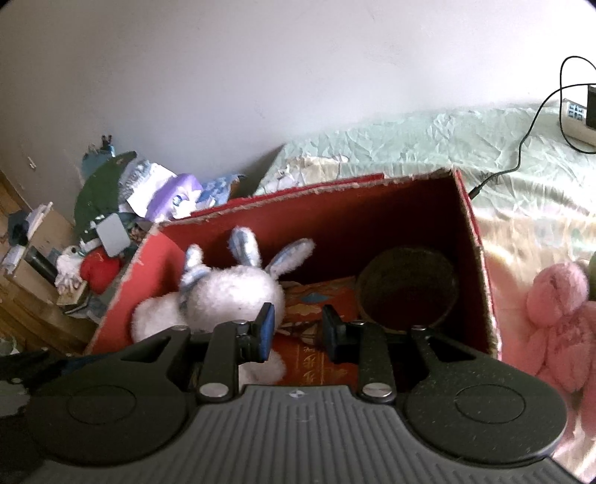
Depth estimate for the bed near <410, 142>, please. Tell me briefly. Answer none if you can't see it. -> Estimated at 42.8 centimetres.
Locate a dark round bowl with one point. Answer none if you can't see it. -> <406, 290>
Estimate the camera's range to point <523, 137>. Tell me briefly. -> Approximately 32.1 centimetres.
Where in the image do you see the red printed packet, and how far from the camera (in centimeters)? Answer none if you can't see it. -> <317, 357>, 19.9 centimetres
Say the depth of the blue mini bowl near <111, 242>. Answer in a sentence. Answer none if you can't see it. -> none
